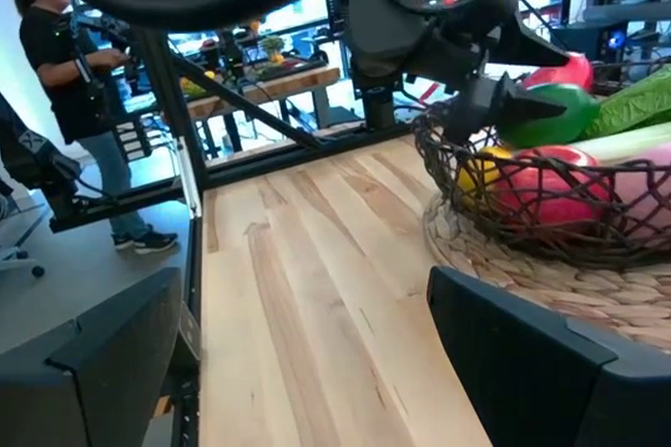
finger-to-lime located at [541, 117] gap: 38 cm
